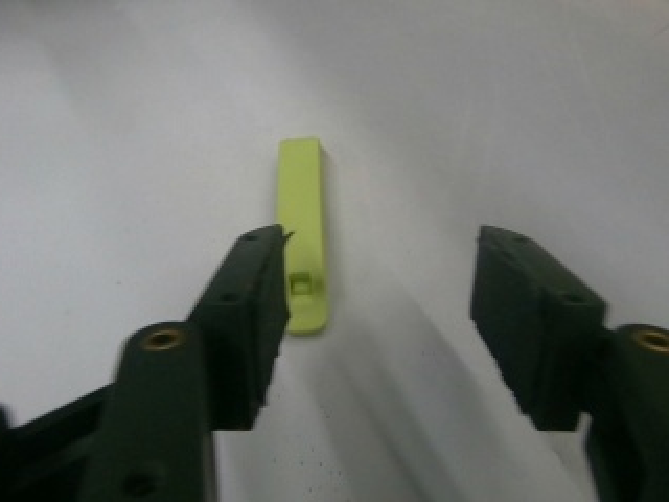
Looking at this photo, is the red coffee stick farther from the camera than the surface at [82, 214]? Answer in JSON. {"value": null}
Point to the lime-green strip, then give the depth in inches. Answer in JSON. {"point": [306, 233], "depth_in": 5.3}
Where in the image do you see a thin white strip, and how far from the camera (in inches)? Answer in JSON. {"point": null, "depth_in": null}
